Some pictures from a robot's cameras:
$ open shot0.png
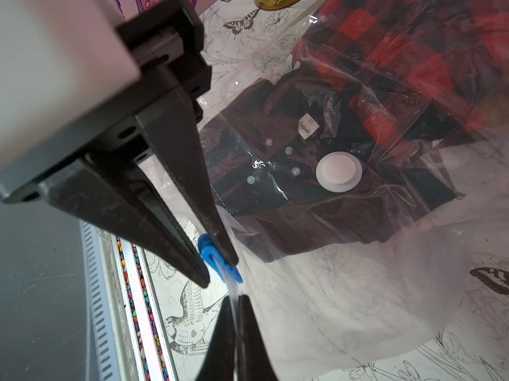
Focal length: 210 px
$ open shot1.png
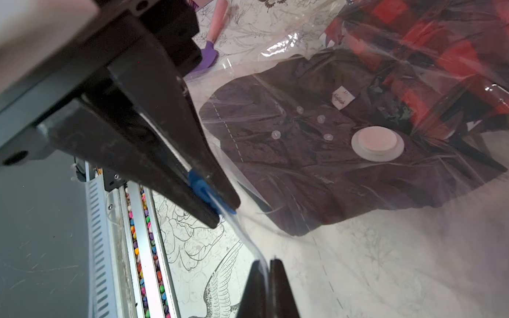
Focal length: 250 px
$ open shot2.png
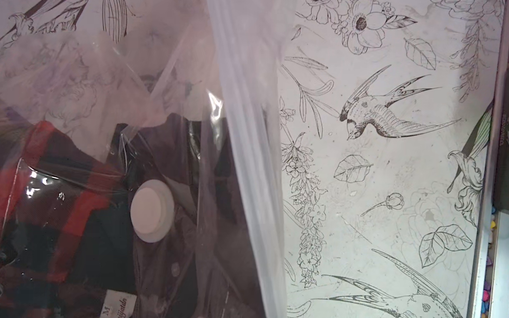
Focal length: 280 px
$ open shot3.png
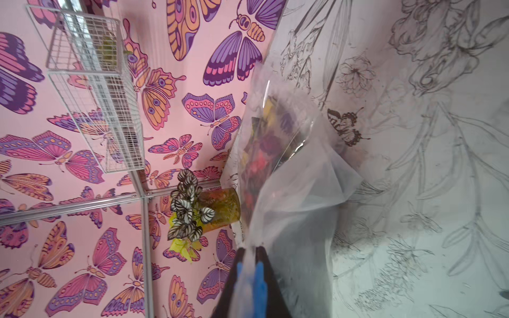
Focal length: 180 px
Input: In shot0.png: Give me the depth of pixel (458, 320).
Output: 24.5 cm
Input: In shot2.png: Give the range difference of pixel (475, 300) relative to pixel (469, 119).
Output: -7.7 cm
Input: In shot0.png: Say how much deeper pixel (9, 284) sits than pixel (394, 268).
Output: 17.4 cm
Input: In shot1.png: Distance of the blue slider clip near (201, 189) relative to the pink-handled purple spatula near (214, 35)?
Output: 52.3 cm
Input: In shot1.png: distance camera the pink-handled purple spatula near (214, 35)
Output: 55.6 cm
